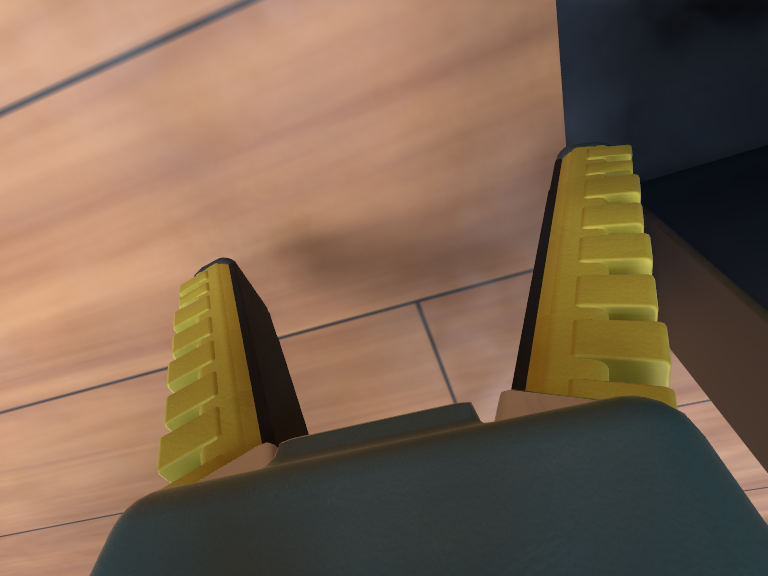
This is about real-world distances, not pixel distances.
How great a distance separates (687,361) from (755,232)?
48 millimetres

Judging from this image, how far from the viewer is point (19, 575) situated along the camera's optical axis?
15.73 inches

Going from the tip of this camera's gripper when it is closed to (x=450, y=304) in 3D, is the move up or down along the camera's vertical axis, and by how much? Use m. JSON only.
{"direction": "down", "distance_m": 0.024}

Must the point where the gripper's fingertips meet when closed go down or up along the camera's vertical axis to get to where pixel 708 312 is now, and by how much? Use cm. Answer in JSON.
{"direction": "down", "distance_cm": 2.3}

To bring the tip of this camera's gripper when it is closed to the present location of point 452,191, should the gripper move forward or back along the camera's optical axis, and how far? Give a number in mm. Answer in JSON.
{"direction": "forward", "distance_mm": 20}

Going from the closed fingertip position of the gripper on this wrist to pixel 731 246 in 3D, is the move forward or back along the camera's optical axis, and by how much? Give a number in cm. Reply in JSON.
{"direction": "back", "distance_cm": 2.1}

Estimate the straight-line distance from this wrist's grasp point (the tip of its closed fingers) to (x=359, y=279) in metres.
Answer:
0.050

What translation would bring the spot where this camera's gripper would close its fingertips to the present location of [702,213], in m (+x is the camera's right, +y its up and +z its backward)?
(0.100, 0.008, 0.007)

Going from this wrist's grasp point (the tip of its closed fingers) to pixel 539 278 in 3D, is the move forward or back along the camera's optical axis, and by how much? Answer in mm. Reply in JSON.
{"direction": "back", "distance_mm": 56}

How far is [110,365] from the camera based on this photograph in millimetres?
219

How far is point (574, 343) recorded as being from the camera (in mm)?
66

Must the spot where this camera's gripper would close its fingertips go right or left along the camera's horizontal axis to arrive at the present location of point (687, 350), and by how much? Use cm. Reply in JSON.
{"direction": "right", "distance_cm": 10.1}

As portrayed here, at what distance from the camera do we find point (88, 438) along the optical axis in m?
0.259

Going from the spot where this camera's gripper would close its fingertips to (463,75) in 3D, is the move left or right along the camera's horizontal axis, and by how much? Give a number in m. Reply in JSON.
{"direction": "right", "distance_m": 0.023}

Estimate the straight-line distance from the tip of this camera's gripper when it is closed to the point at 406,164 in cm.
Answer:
3.4

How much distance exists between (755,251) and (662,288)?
34 mm

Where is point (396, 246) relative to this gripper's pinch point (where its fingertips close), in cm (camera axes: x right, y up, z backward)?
(0.2, 0.2, -3.5)

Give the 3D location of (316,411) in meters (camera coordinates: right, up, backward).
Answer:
(-0.041, -0.074, -0.245)

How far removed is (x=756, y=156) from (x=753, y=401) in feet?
0.298

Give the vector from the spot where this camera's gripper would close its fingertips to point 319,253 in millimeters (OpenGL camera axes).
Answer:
(-31, -1, -37)
